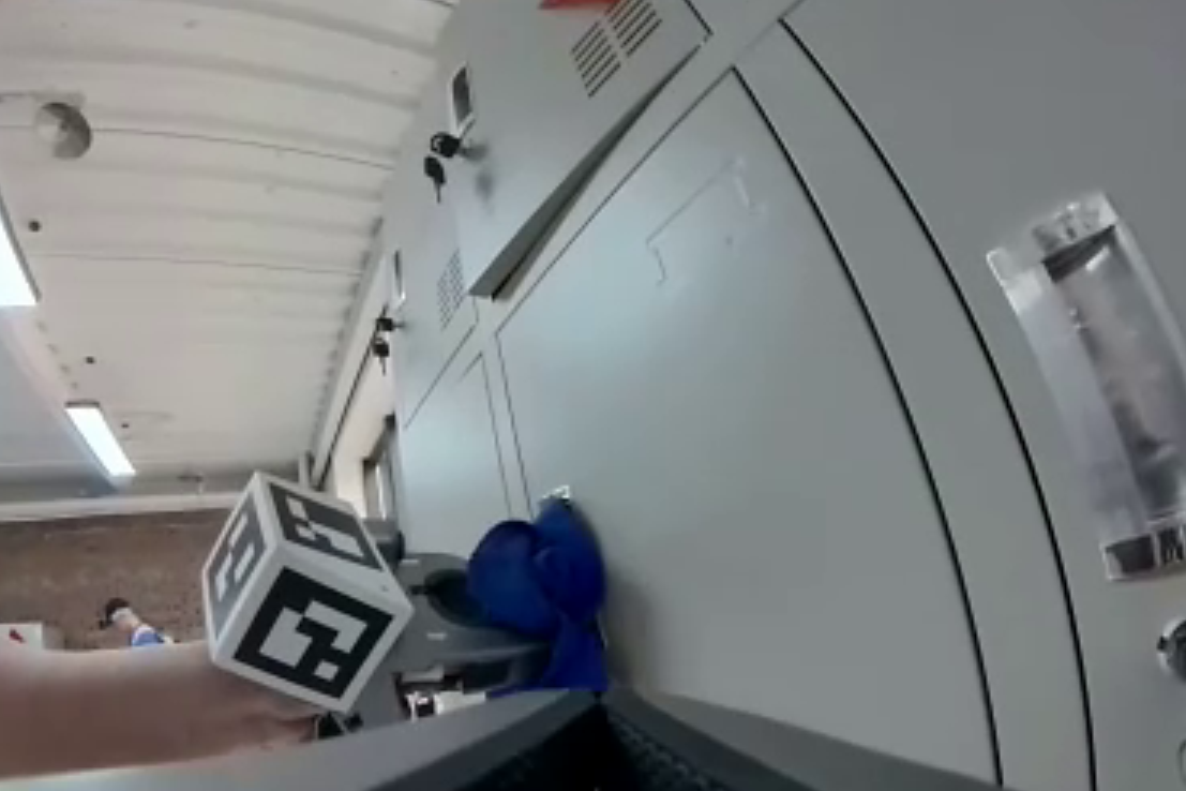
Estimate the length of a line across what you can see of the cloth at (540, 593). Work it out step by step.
Physical size ≈ 8.5 cm
Endpoints: (461, 596), (605, 592)
Apparent size = √((605 - 461)² + (596 - 592)²) = 144 px
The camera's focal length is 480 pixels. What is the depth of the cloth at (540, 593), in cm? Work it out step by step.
Distance from the camera = focal length · physical size / apparent size = 480 · 8.5 / 144 = 28.3 cm
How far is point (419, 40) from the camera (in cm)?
131.3
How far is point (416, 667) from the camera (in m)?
0.22
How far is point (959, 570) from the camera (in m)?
0.14
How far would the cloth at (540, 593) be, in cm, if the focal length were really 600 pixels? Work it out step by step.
Distance from the camera = focal length · physical size / apparent size = 600 · 8.5 / 144 = 35.4 cm
